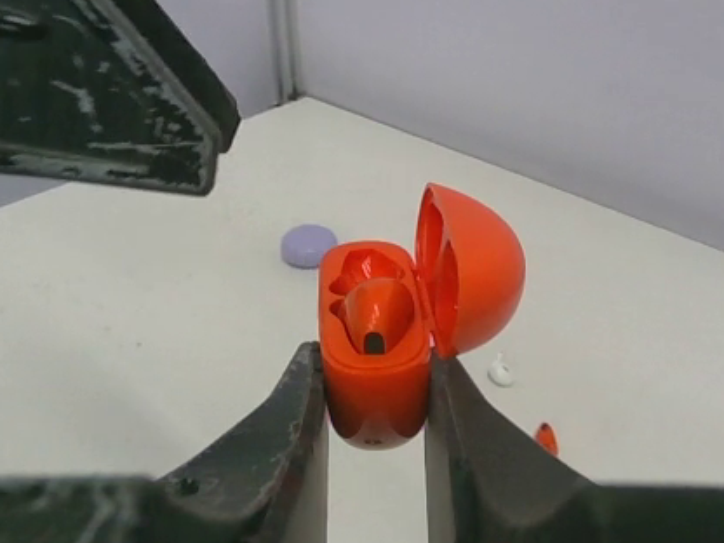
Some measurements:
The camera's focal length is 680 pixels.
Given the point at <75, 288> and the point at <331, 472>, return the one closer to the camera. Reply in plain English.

Closer: the point at <331, 472>

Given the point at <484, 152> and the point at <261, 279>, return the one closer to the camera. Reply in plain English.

Closer: the point at <261, 279>

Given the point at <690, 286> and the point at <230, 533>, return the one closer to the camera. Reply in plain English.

Closer: the point at <230, 533>

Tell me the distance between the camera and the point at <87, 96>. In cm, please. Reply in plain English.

That's 11.4cm.

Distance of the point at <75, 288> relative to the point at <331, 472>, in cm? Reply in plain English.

It's about 29.6cm.

